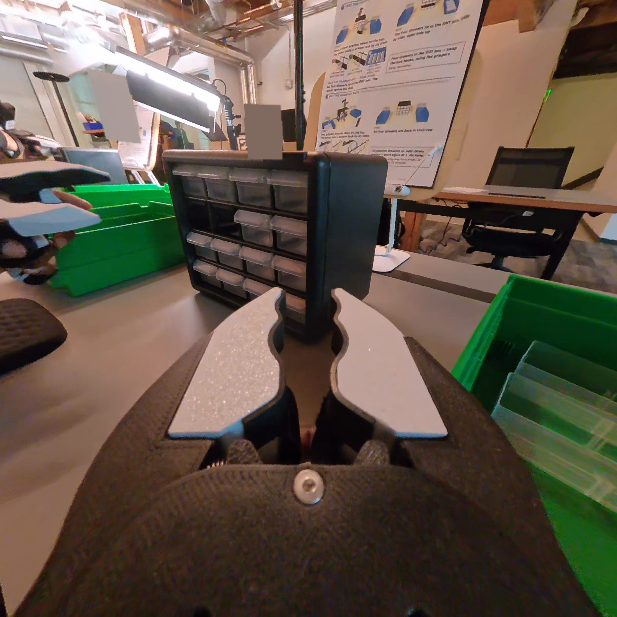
Between pixel 610,280 and pixel 52,59, the greater distance from the camera belongs to pixel 52,59.
The camera's distance to pixel 575,67 is greater than its distance to pixel 25,340 by 418 cm.
The camera's distance to pixel 36,443 comes out to 22 cm.
The depth at pixel 403,291 is 48 cm.
